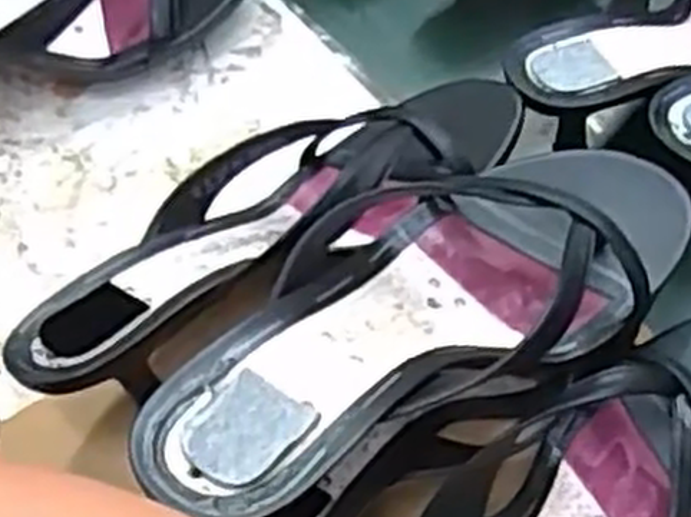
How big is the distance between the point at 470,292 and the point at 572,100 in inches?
5.03

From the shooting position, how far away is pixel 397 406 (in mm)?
356

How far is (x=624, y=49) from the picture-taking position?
55.2 centimetres

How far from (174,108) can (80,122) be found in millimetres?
48

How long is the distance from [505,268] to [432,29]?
23.0cm

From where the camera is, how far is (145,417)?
33.3 centimetres

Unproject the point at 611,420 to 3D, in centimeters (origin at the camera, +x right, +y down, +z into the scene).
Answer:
(10.4, 6.3, 42.5)

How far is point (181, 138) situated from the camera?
57.3 centimetres

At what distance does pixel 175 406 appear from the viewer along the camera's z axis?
34.0 cm

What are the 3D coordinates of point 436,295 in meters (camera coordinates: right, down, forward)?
(0.035, 0.014, 0.421)

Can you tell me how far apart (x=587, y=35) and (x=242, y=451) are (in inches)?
11.83

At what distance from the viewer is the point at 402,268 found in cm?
42.4

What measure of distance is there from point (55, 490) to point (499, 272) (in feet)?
0.64

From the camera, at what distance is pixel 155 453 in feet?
1.08

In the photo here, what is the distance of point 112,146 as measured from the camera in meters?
0.57

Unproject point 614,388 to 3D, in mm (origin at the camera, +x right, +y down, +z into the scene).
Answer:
(95, 46, 384)

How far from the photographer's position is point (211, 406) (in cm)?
34.3
